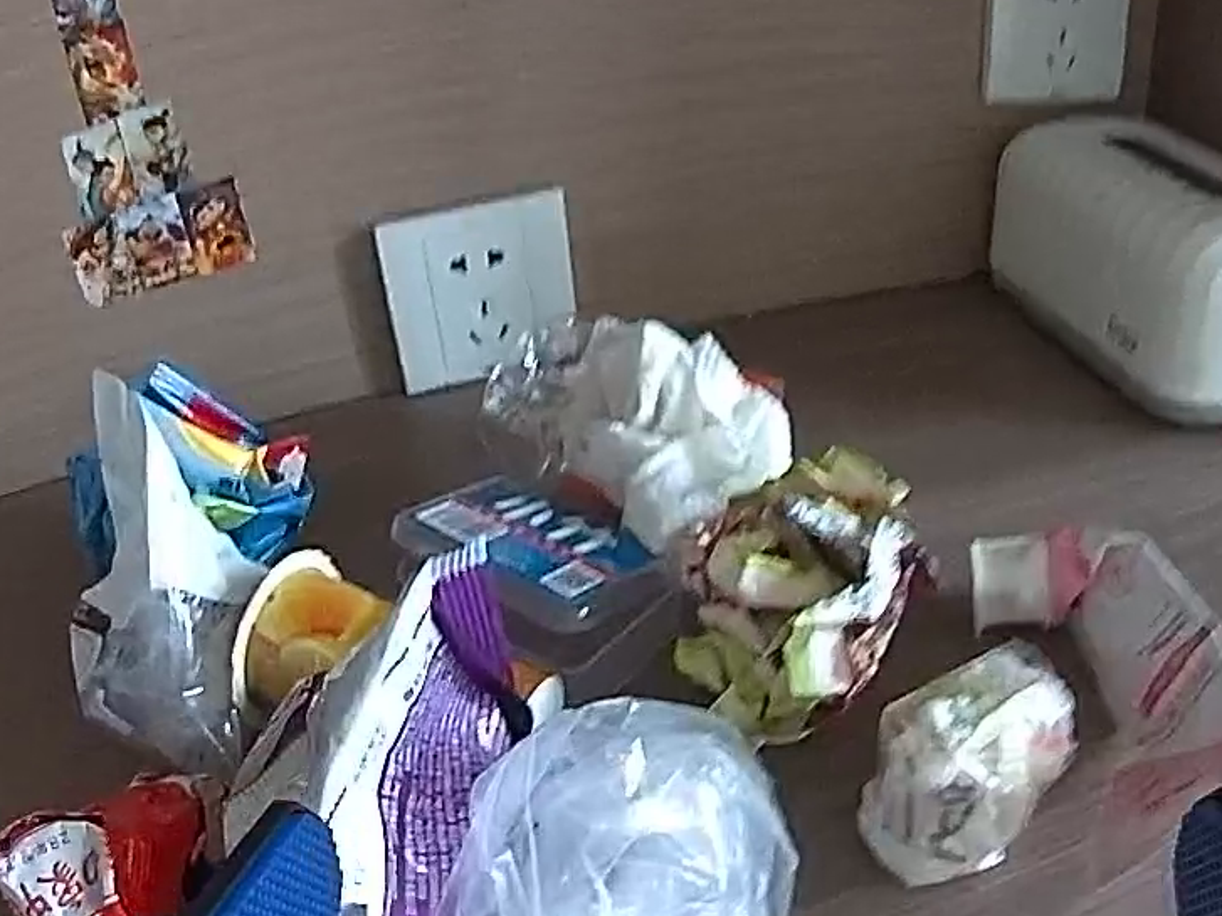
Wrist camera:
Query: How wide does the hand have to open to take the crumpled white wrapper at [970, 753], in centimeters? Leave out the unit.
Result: 6.3
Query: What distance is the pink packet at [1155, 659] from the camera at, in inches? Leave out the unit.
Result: 11.2
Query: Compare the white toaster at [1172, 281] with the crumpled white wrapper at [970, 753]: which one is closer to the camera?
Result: crumpled white wrapper
